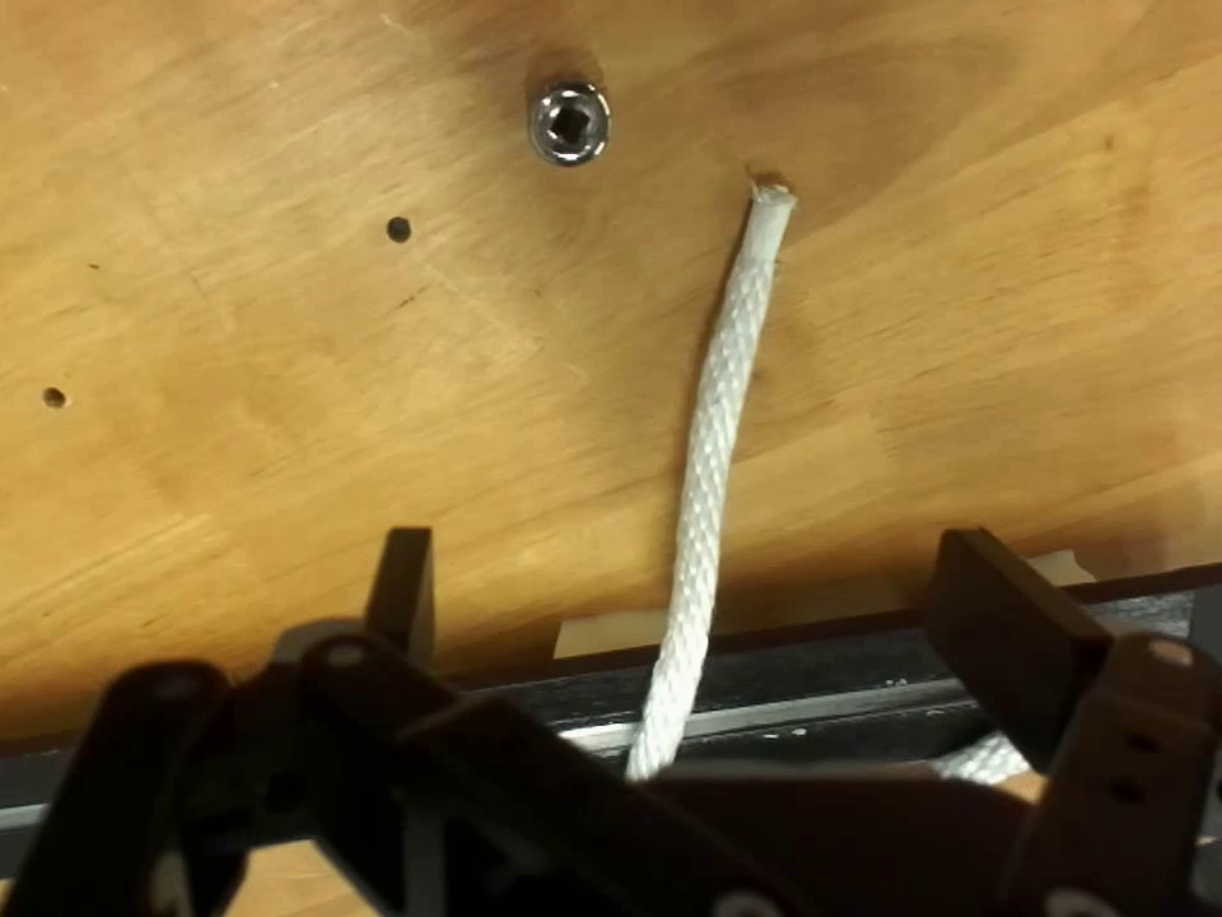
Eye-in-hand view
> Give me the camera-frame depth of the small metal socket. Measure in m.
around 0.314 m
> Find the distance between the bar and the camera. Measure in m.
around 0.368 m
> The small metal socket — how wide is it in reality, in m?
around 0.026 m
